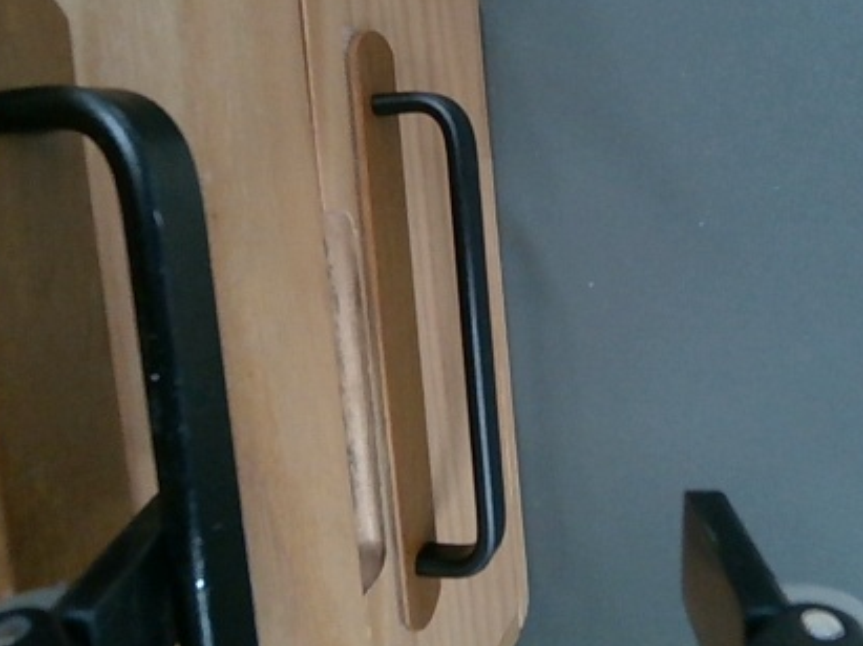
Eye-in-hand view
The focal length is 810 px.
- what's the forward distance to the long black bar handle at pixel (441,561) from the fingertips along the gripper's pointing direction
Answer in mm. A rough figure will do. Number only.
= 121
- How much higher or lower than the tool line is the long black bar handle at pixel (441,561), as seen by the wrist camera, in mm? A rough figure will do. Number only. Count up as positive.
= -81
